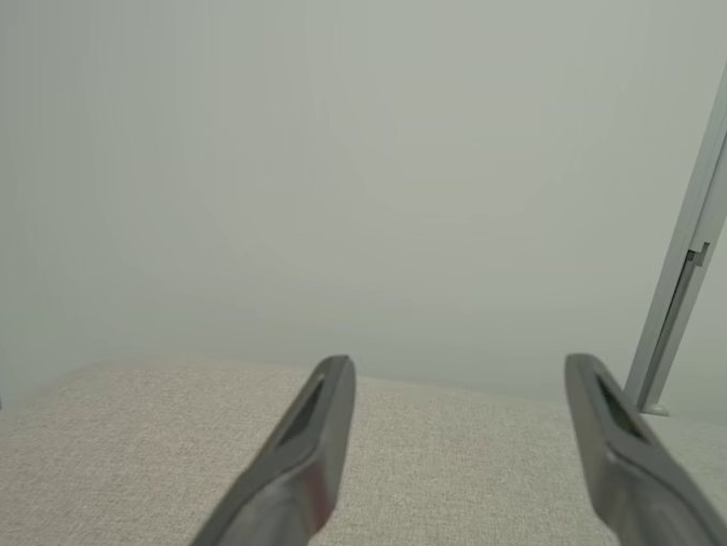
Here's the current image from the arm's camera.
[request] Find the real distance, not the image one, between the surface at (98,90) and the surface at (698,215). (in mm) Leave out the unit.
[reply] 776
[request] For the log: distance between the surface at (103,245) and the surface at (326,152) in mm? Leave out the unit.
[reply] 324
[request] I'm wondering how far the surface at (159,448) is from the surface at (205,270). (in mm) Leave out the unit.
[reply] 422
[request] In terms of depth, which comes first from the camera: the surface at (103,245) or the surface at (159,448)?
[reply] surface at (159,448)
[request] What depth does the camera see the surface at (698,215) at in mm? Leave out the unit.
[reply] 661
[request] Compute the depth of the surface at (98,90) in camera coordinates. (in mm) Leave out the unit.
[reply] 722
